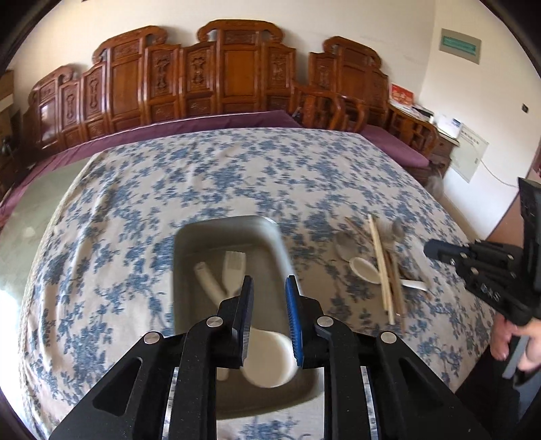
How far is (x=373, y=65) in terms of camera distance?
1.053 meters

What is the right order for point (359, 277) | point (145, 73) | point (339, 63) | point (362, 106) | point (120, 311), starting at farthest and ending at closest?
point (339, 63), point (145, 73), point (362, 106), point (359, 277), point (120, 311)

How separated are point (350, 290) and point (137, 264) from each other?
293 millimetres

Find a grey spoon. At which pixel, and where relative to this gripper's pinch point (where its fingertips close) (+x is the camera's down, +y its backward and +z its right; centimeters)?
[345,242], offset (-1.6, -18.0, 11.8)

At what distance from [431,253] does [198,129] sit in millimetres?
1019

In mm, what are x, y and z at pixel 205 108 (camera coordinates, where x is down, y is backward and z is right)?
(-718, -1036, -385)

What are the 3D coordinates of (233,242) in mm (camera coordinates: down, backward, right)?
(15, -271, -48)

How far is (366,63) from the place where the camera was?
1.037 metres

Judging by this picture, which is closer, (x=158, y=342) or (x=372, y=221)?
(x=158, y=342)

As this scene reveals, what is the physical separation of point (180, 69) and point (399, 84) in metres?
1.702

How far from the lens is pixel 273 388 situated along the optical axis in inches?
6.50

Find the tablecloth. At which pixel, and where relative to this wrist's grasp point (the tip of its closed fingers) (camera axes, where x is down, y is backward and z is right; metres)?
(142,190), offset (-0.116, -0.225, -0.256)

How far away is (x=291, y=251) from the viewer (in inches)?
11.43

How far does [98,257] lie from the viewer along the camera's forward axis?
0.239 meters

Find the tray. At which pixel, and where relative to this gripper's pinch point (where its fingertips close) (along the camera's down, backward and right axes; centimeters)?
(189, 244), offset (-1.8, -11.5, -10.0)

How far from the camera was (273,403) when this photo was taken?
153mm

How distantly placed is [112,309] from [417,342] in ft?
1.322

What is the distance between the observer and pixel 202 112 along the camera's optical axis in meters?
1.046

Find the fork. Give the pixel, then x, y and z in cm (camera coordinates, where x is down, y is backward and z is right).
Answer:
(233, 271), at (5.0, -24.9, -4.4)

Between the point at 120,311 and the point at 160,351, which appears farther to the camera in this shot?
the point at 120,311

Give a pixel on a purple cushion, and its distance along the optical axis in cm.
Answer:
(399, 146), 101.0 cm

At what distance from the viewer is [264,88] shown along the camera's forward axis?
105.2 centimetres

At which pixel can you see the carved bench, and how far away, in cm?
[216,74], 93.6 cm
